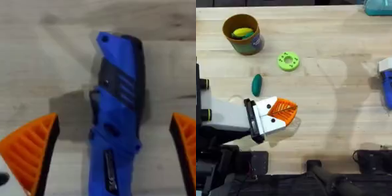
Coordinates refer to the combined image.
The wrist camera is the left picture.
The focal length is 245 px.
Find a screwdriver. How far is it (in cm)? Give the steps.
Pixel: (116, 117)
Edges: (92, 121), (139, 125)
Size in the image = sqrt((139 - 92)^2 + (125 - 121)^2) = 47 px
Real size: about 4.6 cm
Depth = focal length * real size / size in the image = 245 * 4.6 / 47 = 24.0 cm
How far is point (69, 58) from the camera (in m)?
0.266
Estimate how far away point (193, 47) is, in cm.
27.1
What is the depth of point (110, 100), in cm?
23.2
